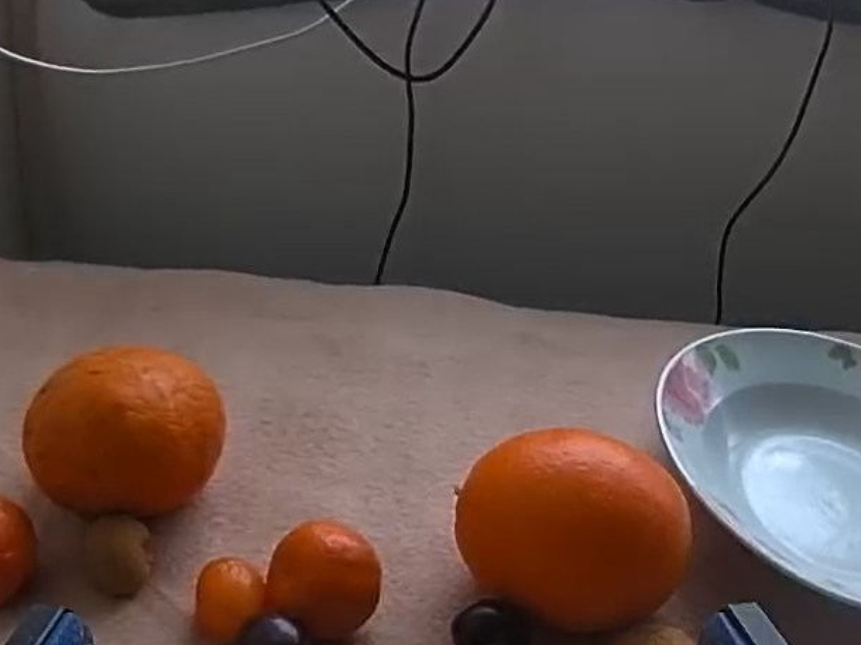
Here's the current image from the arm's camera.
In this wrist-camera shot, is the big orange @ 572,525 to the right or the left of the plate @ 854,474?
left
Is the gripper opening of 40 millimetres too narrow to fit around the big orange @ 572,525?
yep
